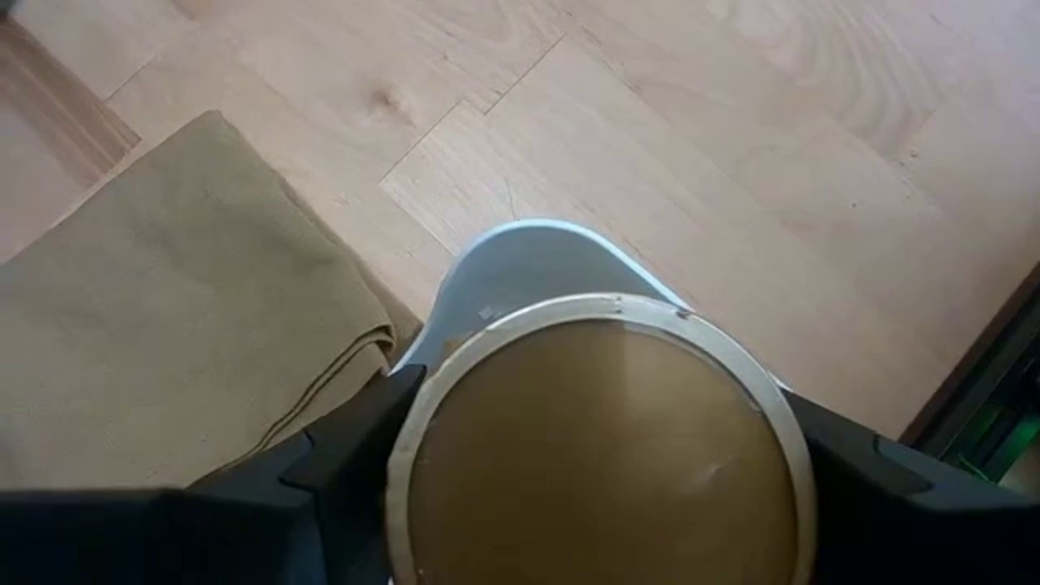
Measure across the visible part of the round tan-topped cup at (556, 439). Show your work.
Actual size ≈ 5.6 cm
Opposite edges: (398, 439), (803, 439)
Size in pixels = 803 - 398 = 405 px
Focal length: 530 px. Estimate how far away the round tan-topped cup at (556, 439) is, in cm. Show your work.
Depth = focal length * actual size / size in pixels = 530 * 5.6 / 405 = 7.3 cm
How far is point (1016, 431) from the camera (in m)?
0.17
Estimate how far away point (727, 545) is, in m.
0.07
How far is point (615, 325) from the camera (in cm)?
7.5
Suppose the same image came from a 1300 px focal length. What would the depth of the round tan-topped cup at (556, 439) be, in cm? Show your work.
Depth = focal length * actual size / size in pixels = 1300 * 5.6 / 405 = 18.0 cm
